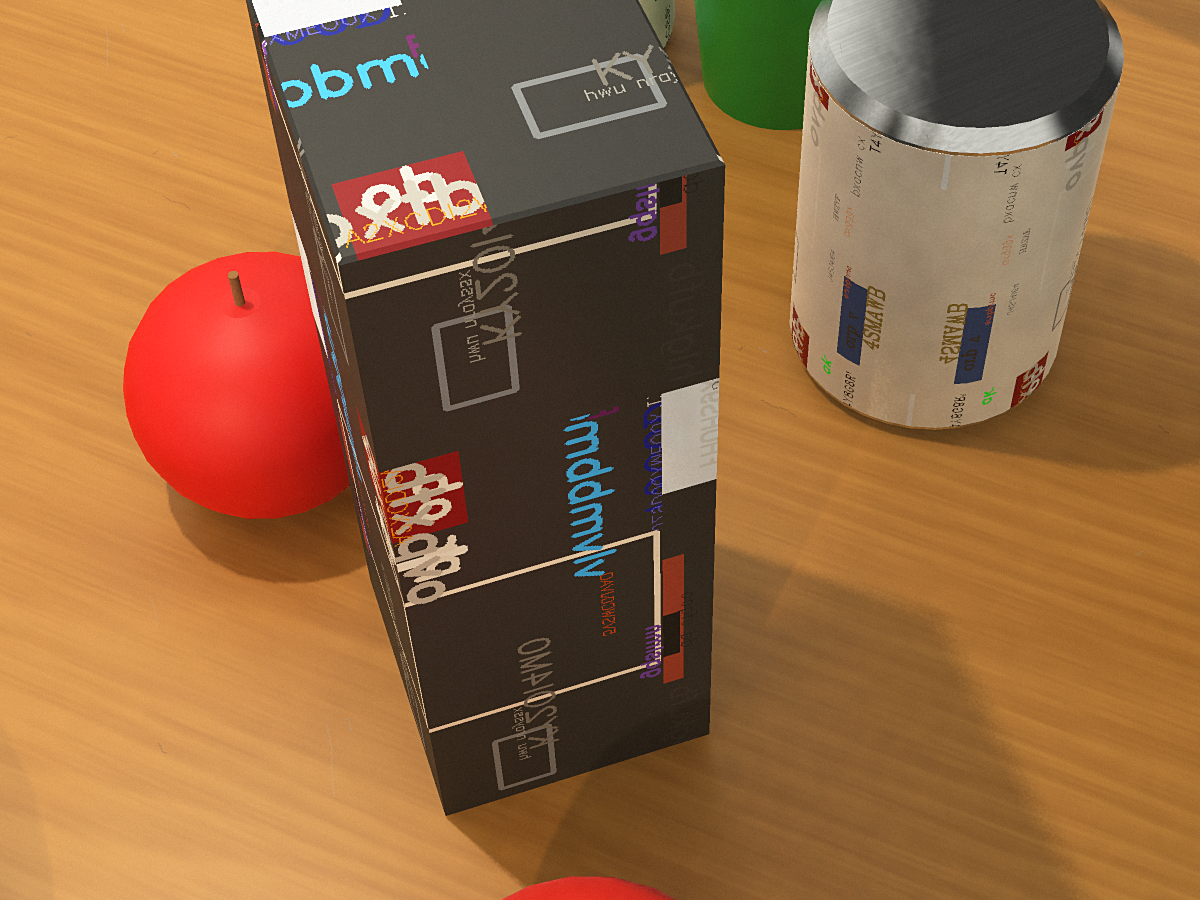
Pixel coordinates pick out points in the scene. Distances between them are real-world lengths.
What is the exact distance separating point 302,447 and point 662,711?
0.356 feet

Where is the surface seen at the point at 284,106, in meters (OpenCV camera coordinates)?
(-0.054, -0.059, 0.349)

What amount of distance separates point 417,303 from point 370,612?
0.190 meters

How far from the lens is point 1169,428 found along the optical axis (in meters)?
0.543

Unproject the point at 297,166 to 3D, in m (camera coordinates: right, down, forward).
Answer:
(-0.053, -0.050, 0.356)

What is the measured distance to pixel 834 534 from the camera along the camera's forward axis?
52.5cm

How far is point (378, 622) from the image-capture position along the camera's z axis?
1.683ft

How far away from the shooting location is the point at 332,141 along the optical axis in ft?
1.123

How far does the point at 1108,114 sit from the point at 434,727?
0.211 m

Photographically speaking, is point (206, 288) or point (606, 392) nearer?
point (606, 392)

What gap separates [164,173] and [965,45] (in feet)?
0.845

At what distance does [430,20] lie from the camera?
360 millimetres

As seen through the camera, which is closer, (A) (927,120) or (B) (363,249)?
(B) (363,249)

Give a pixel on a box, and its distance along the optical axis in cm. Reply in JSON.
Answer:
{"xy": [515, 362], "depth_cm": 35.9}

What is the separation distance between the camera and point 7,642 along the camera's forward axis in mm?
512

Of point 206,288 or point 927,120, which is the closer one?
point 927,120

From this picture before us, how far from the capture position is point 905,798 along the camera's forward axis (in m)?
0.479

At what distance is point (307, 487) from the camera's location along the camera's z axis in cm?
50.3
